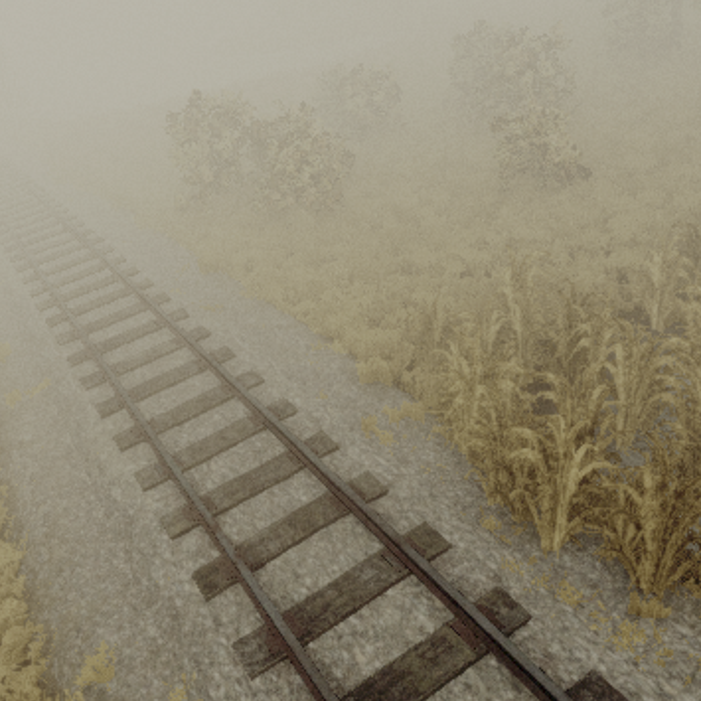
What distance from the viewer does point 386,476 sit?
818 centimetres

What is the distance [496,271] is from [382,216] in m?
4.27

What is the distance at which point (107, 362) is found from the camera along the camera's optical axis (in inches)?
443

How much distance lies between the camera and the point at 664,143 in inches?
661

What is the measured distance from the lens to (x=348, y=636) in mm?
6434

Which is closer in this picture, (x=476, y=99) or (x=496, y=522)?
(x=496, y=522)

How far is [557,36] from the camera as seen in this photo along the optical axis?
19.9 meters

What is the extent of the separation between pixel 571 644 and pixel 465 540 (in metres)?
1.40

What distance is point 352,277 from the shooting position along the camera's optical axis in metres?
14.2

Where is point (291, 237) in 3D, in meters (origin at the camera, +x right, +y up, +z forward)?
(-1.56, 2.87, 15.75)

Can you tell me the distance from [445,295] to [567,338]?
399 centimetres

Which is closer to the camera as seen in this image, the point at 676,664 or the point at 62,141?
the point at 676,664

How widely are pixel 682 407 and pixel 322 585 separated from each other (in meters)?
4.59

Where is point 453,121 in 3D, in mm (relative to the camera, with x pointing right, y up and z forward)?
(3307, 7751, 21639)

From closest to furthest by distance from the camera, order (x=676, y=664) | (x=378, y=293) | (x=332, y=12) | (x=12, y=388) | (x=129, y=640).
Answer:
1. (x=676, y=664)
2. (x=129, y=640)
3. (x=12, y=388)
4. (x=378, y=293)
5. (x=332, y=12)

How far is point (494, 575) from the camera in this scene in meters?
6.91

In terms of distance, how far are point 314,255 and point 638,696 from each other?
10.5 meters

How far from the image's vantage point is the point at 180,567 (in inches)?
285

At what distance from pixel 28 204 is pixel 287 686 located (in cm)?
2064

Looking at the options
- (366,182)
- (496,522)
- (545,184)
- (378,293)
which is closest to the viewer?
(496,522)

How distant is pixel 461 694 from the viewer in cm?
594

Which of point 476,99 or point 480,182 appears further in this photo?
point 476,99
